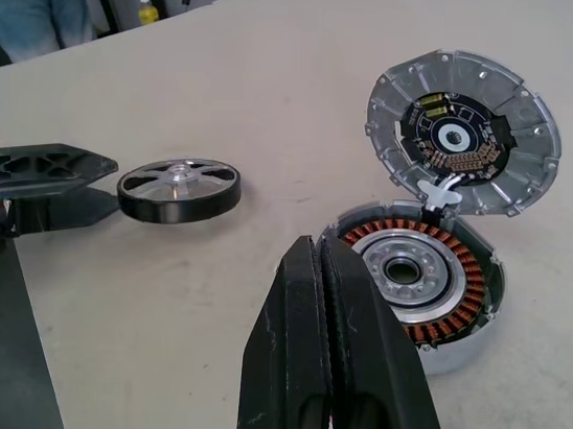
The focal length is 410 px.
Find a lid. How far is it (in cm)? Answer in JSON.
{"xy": [462, 136], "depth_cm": 19.6}
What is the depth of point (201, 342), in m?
0.208
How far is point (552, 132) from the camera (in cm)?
16.4
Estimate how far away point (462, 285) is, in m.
0.191
